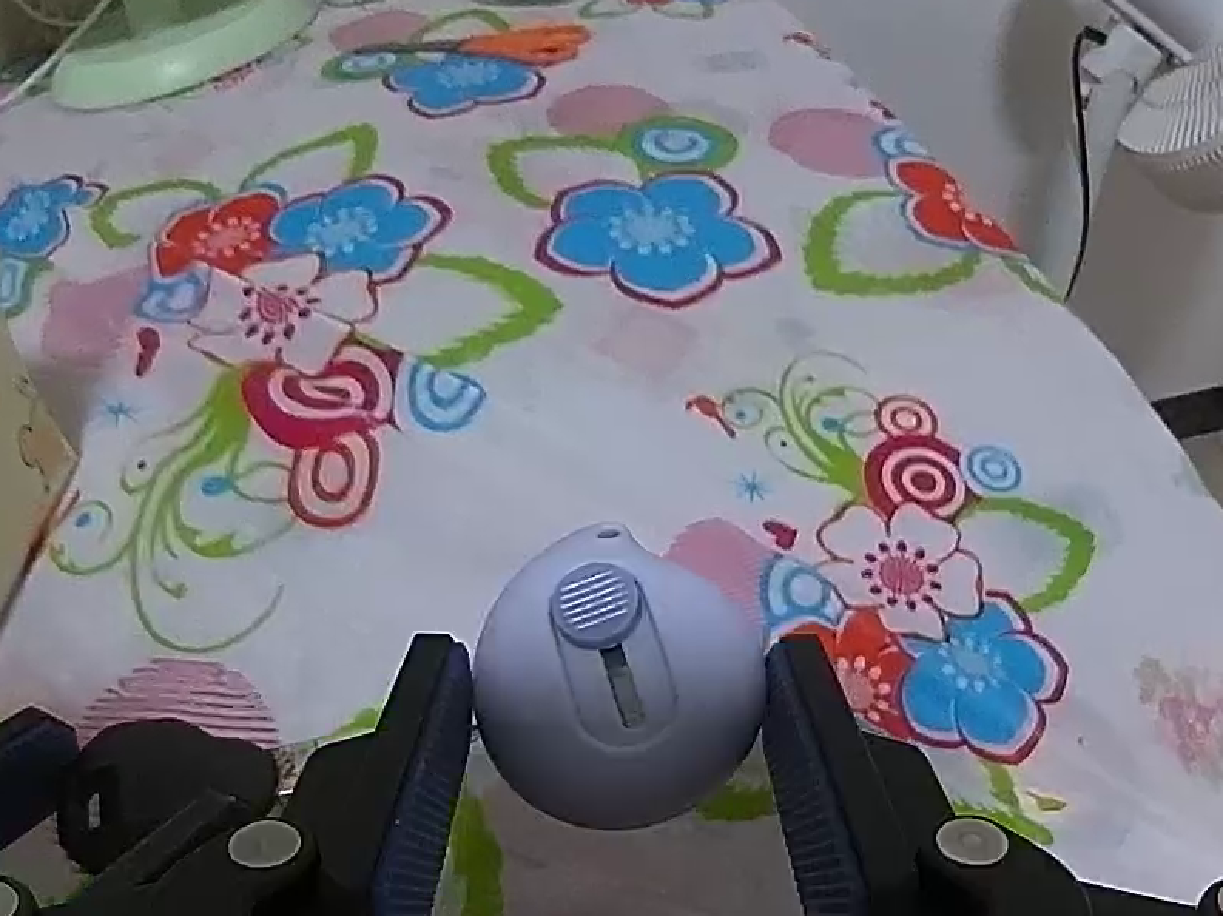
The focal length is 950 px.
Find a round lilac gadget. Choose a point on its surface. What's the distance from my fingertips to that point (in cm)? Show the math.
Where the fingertips would meet: at (622, 684), depth ≈ 12.9 cm
Round lilac gadget: at (617, 697), depth ≈ 11.6 cm
Ahead = object depth − fingertip depth = 11.6 − 12.9 = -1.3 cm
Right of the fingertips ≈ -0.1 cm
Down from the fingertips ≈ -0.2 cm
Distance = √(ahead² + right² + down²) = √((-1.3)² + (-0.1)² + (-0.2)²) = 1.3 cm
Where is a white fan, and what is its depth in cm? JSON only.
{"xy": [1222, 33], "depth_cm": 52.5}
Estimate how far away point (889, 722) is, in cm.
18.4
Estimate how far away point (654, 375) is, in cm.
26.6
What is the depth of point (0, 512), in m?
0.211
